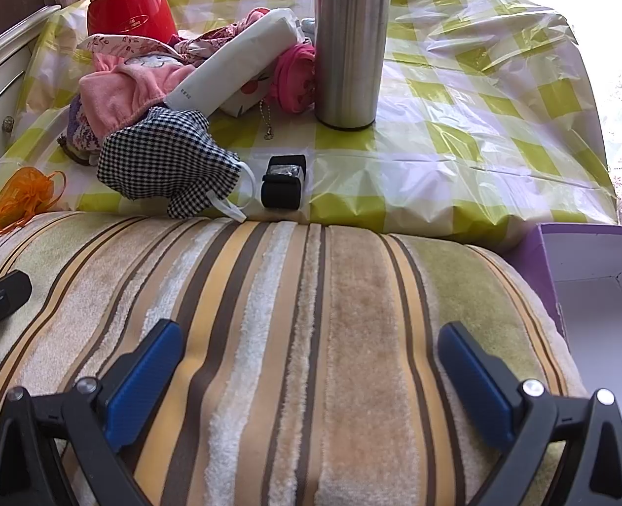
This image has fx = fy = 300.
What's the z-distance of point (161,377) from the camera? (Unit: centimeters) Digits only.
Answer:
8.9
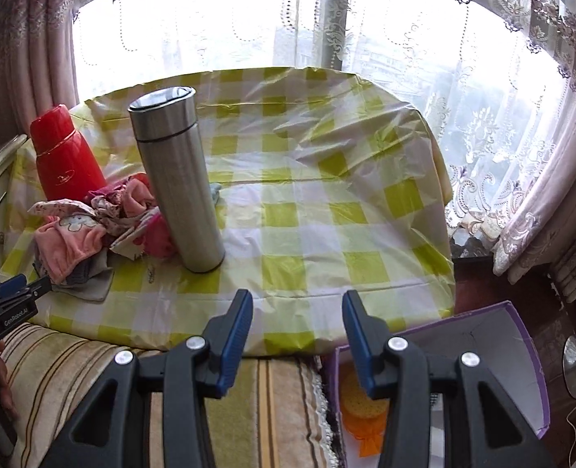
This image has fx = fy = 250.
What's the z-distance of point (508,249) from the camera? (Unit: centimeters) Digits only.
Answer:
88.7
